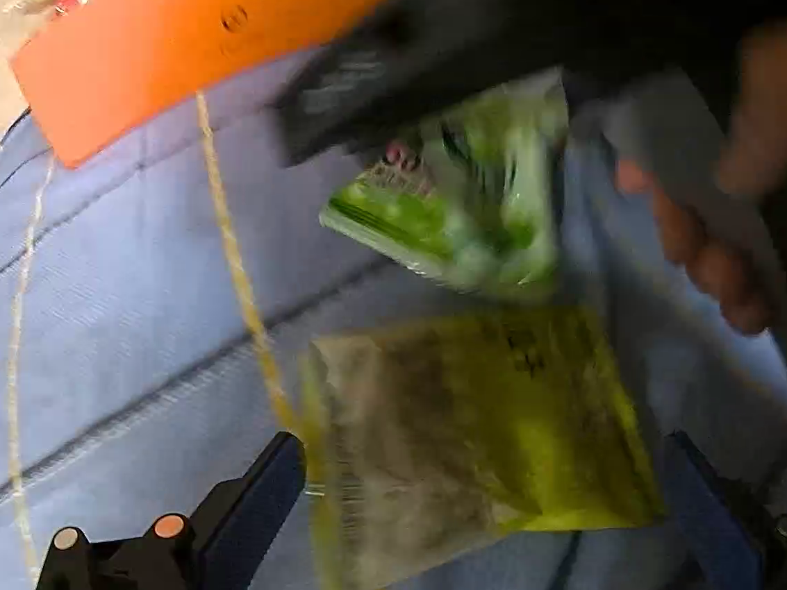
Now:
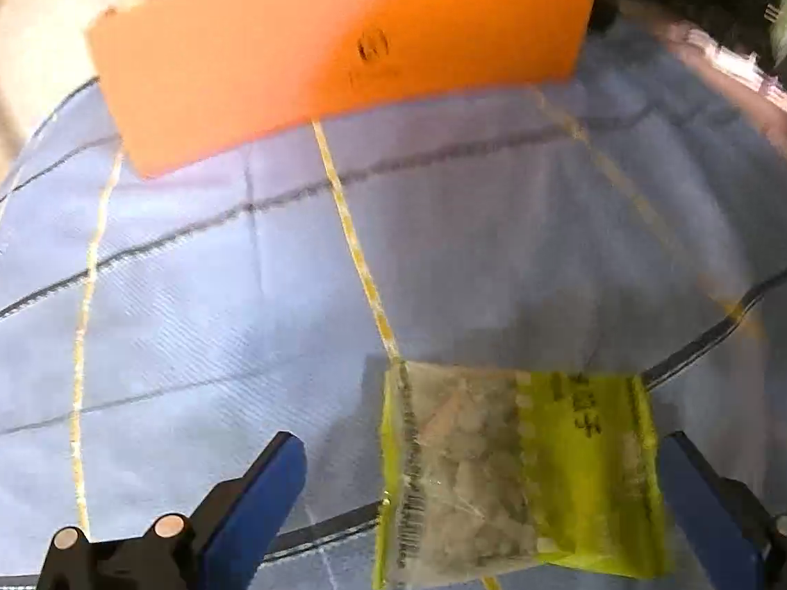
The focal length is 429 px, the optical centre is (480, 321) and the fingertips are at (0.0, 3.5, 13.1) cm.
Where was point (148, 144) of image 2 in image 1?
[68, 142]
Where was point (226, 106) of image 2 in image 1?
[123, 96]
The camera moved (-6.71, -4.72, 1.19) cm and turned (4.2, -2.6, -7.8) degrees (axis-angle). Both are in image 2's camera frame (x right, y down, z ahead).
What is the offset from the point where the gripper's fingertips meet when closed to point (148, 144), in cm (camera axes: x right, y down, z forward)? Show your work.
Same point in image 1: (68, 142)
Lens distortion: too large to triangulate
Depth: about 19.7 cm
Right of the camera: about -21.5 cm
Down from the camera: about -11.4 cm
Offset = (right, down, depth) - fingertips = (-21.5, -11.4, 19.7) - (0.0, 3.5, 13.1) = (-21.5, -14.9, 6.6) cm
Between the fingers? no
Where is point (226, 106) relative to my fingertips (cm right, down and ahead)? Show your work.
Same point in image 1: (123, 96)
Lens distortion: too large to triangulate
Depth: about 21.0 cm
Right of the camera: about -15.9 cm
Down from the camera: about -13.5 cm
Offset = (right, down, depth) - fingertips = (-15.9, -13.5, 21.0) - (0.0, 3.5, 13.1) = (-15.9, -17.0, 7.9) cm
Between the fingers? no
